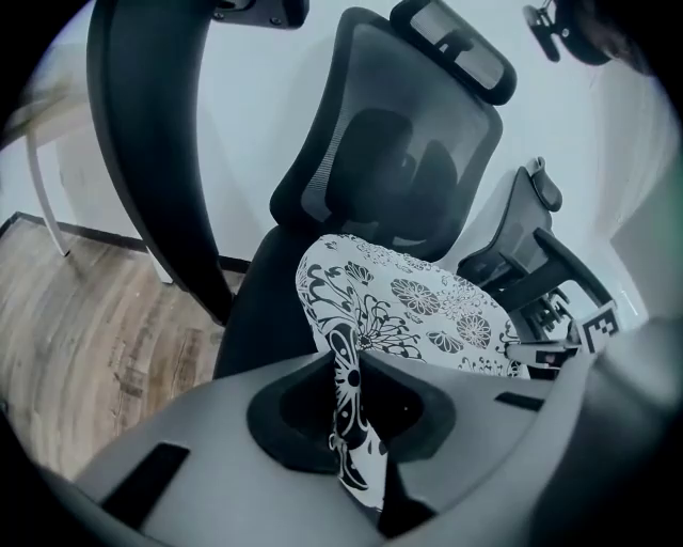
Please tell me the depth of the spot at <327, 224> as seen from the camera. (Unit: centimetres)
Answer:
I'd say 33.0 cm.
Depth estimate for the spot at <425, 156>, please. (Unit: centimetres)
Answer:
28.3 cm.
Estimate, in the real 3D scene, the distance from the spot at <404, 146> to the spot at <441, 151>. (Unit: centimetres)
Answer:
About 10.1 cm apart.
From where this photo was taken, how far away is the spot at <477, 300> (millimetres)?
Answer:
Approximately 249 mm.
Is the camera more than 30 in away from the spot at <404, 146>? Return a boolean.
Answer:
false
